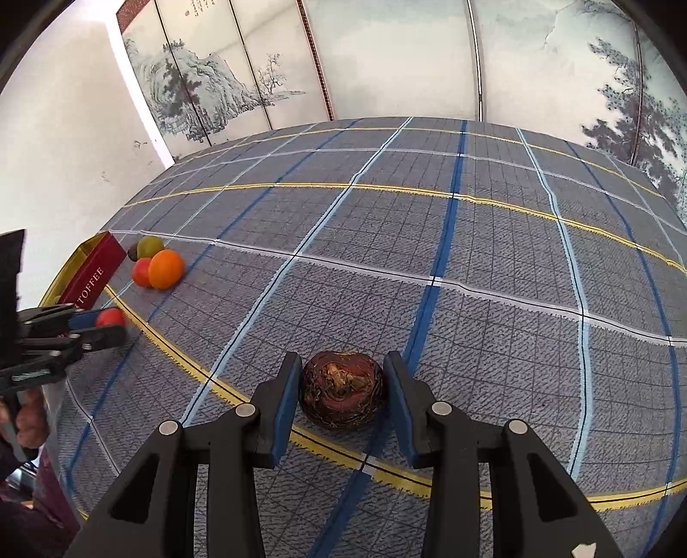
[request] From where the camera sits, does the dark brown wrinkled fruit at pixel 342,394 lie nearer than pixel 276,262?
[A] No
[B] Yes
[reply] B
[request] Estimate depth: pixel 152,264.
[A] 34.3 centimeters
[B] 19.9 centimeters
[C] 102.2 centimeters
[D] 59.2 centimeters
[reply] B
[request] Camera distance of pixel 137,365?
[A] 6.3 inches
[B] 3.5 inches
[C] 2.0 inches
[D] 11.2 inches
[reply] A
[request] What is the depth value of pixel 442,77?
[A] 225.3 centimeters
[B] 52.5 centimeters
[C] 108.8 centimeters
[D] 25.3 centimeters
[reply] B
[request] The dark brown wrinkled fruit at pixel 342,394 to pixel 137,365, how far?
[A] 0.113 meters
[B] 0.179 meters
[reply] B
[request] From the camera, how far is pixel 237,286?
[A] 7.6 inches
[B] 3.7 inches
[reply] A
